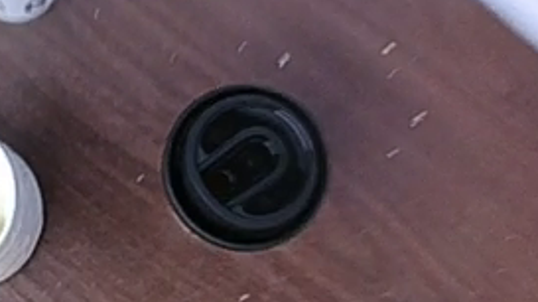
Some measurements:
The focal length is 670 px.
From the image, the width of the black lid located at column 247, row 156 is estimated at 8.5 cm.
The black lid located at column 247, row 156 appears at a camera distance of 34.1 cm.
